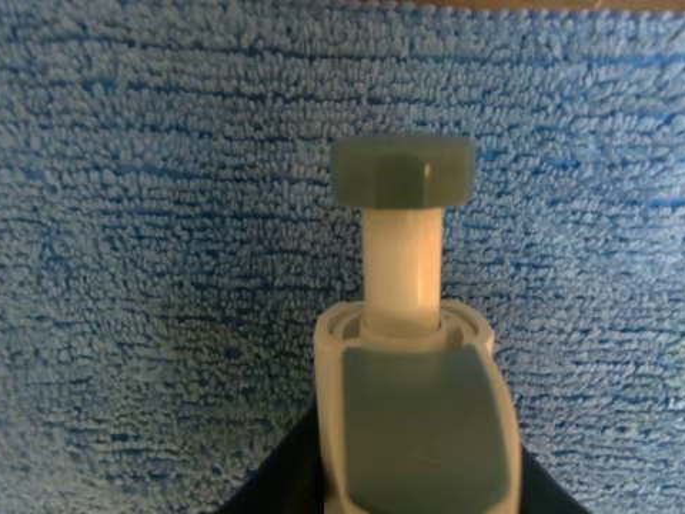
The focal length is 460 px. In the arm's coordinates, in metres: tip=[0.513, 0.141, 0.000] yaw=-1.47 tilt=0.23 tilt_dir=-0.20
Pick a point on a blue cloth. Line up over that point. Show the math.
Blue cloth: pixel (149, 242)
Spot straight below the gripper: (387, 426)
Offset right in the image ~ -0.044 m
Offset up in the image ~ 0.041 m
Image right, in the arm's axes = (cos(yaw), sin(yaw)) = (cos(-1.47), sin(-1.47)) = (0.101, -0.995)
Image up, in the arm's axes = (-sin(yaw), cos(yaw)) = (0.995, 0.101)
Move = offset right * image right + offset up * image up = -0.044 * (0.101, -0.995) + 0.041 * (0.995, 0.101) = (0.036, 0.048) m
Goal = tip + move = (0.513, 0.141) + (0.036, 0.048) = (0.549, 0.189) m
Distance to move = sqrt(0.036**2 + 0.048**2) = 0.060 m
Lined up to begin with (within 0.02 m)? 0.060 >= 0.02, so no
